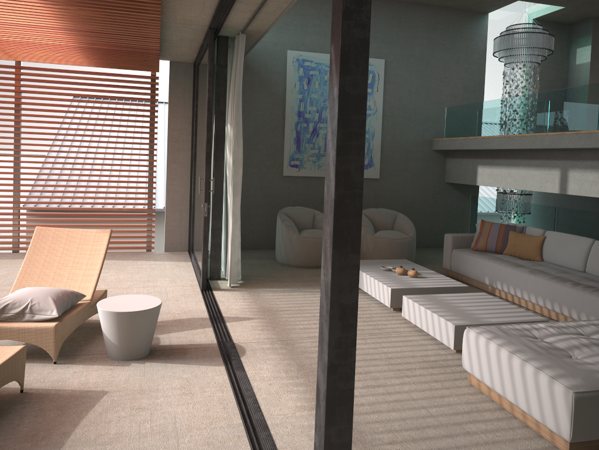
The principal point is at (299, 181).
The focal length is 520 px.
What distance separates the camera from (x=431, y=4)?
29.8 feet

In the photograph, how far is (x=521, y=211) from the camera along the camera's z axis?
320 inches

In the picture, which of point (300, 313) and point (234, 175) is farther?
point (234, 175)

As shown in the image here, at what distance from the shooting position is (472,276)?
254 inches

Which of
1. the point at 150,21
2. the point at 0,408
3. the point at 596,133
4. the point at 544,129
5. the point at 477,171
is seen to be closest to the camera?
the point at 0,408

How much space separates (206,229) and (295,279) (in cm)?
140

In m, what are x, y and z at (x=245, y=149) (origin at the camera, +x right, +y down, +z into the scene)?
(-0.87, -0.51, 8.37)

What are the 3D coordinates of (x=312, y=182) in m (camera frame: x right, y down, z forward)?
(0.22, 0.02, 8.70)

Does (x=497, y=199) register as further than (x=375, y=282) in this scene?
Yes

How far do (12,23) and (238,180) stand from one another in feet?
9.29

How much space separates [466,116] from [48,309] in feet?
22.9

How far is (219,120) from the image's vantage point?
622 centimetres

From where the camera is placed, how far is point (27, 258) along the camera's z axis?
14.9 feet

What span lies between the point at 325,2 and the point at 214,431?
725 cm

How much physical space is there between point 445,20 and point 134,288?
6914mm

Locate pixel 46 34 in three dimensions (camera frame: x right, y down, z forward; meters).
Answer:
(-2.76, -1.60, 5.64)

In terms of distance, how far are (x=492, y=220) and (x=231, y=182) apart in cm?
498

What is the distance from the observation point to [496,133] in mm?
7857

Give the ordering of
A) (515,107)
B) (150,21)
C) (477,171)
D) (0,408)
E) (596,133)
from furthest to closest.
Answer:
1. (477,171)
2. (515,107)
3. (596,133)
4. (150,21)
5. (0,408)

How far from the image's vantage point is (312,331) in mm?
4564

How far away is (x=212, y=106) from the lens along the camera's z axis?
6218 millimetres

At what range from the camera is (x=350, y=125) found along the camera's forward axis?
79.7 inches
